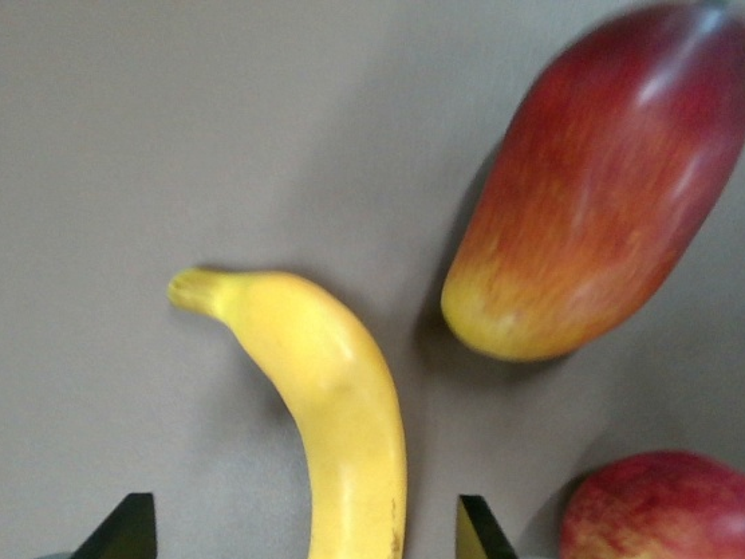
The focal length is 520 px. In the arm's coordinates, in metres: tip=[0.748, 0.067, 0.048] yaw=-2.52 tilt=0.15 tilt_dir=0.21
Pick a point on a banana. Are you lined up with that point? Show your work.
Banana: at (342, 444)
Spot straight below the gripper: (316, 503)
Error right in the image ≈ 0.009 m
Error up in the image ≈ 0.022 m
Image right, in the arm's axes = (cos(yaw), sin(yaw)) = (cos(-2.52), sin(-2.52)) = (-0.813, -0.582)
Image up, in the arm's axes = (-sin(yaw), cos(yaw)) = (0.582, -0.813)
Move = error right * image right + error up * image up = 0.009 * (-0.813, -0.582) + 0.022 * (0.582, -0.813) = (0.005, -0.023) m
Goal = tip + move = (0.748, 0.067) + (0.005, -0.023) = (0.753, 0.044) m
Distance to move = sqrt(0.005^2 + (-0.023)^2) = 0.024 m
Lined up (within 0.02 m)? 0.024 >= 0.02, so no
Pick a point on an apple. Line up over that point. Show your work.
Apple: at (663, 530)
Spot straight below the gripper: (316, 503)
Error right in the image ≈ 0.103 m
Error up in the image ≈ 0.005 m (measured in the arm's xy plane; from this camera angle, the point appears below the landing spot)
Image right, in the arm's axes = (cos(yaw), sin(yaw)) = (cos(-2.52), sin(-2.52)) = (-0.813, -0.582)
Image up, in the arm's axes = (-sin(yaw), cos(yaw)) = (0.582, -0.813)
Move = error right * image right + error up * image up = 0.103 * (-0.813, -0.582) + 0.005 * (0.582, -0.813) = (-0.081, -0.064) m
Goal = tip + move = (0.748, 0.067) + (-0.081, -0.064) = (0.667, 0.003) m
Distance to move = sqrt((-0.081)^2 + (-0.064)^2) = 0.103 m
Lined up already (within 0.02 m)? 0.103 >= 0.02, so no
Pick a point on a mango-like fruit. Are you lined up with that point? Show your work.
Mango-like fruit: at (603, 188)
Spot straight below the gripper: (316, 503)
Error right in the image ≈ 0.086 m
Error up in the image ≈ 0.100 m
Image right, in the arm's axes = (cos(yaw), sin(yaw)) = (cos(-2.52), sin(-2.52)) = (-0.813, -0.582)
Image up, in the arm's axes = (-sin(yaw), cos(yaw)) = (0.582, -0.813)
Move = error right * image right + error up * image up = 0.086 * (-0.813, -0.582) + 0.100 * (0.582, -0.813) = (-0.012, -0.131) m
Goal = tip + move = (0.748, 0.067) + (-0.012, -0.131) = (0.736, -0.064) m
Distance to move = sqrt((-0.012)^2 + (-0.131)^2) = 0.132 m
Lined up (within 0.02 m)? 0.132 >= 0.02, so no
